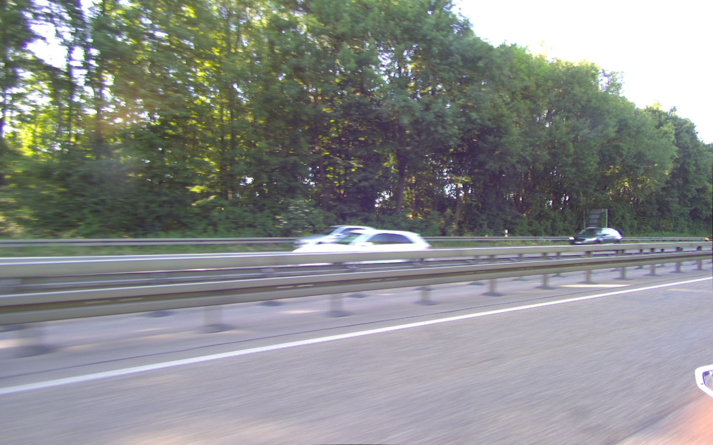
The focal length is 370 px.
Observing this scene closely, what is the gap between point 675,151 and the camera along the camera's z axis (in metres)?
47.7

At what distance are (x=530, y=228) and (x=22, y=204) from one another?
4091cm

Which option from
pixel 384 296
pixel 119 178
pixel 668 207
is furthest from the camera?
pixel 668 207

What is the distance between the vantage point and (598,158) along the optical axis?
1470 inches

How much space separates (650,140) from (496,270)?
165 ft

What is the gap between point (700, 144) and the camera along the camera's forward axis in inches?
2380

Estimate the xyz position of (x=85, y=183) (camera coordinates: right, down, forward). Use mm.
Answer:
(-14214, -2076, 19017)

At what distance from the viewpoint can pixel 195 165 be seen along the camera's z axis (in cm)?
2125

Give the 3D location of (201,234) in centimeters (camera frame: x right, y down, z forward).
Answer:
(-910, 51, 2106)

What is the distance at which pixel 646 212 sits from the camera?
50.7 meters

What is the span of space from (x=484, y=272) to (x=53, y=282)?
784cm

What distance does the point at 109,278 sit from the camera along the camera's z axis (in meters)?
6.21

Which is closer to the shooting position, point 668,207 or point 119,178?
point 119,178

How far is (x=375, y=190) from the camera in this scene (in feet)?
97.8

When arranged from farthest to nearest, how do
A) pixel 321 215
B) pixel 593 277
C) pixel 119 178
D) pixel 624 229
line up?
pixel 624 229 → pixel 321 215 → pixel 119 178 → pixel 593 277

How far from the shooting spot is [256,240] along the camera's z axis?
20268 millimetres

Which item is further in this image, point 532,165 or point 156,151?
point 532,165

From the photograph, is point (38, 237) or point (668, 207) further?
point (668, 207)

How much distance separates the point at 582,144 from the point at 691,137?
112 feet

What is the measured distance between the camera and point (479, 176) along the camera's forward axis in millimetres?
30654

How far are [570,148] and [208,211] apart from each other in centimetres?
3095

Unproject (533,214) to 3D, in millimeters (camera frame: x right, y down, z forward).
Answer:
(20452, -1172, 42810)

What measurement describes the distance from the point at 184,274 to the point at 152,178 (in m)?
15.2
